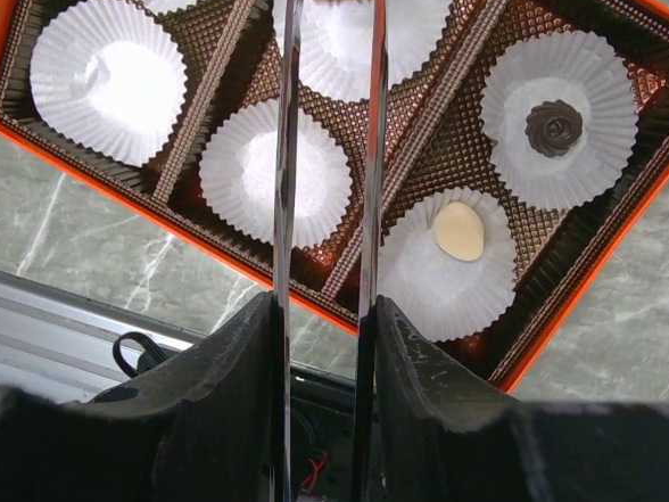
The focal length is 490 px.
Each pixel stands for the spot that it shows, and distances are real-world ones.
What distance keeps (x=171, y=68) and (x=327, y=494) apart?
29.6cm

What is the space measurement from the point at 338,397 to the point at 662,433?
0.31 meters

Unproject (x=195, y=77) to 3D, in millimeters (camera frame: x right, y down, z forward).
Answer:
(-76, -95, 269)

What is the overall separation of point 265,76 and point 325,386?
0.20 metres

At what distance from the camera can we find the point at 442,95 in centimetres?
22.9

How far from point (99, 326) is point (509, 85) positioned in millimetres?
306

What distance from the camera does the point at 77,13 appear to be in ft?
0.86

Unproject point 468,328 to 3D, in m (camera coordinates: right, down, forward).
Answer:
(0.076, 0.044, 0.276)

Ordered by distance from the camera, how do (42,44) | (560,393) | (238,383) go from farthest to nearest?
1. (560,393)
2. (42,44)
3. (238,383)

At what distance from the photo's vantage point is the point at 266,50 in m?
0.27

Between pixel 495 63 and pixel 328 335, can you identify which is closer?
pixel 495 63

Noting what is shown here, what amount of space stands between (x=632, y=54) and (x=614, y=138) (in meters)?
0.04

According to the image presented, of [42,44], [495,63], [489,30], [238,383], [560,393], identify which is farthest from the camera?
[560,393]

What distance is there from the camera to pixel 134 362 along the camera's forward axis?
343mm

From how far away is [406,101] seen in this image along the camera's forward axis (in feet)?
0.81

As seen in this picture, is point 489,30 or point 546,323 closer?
point 489,30

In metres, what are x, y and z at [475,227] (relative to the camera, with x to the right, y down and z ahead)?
(0.076, -0.013, 0.265)

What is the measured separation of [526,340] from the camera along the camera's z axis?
255 millimetres

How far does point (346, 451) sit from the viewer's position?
337mm

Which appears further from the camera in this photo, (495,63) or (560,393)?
(560,393)

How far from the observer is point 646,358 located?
296 millimetres

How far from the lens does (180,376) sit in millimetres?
84

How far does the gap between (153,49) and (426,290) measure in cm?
20.5
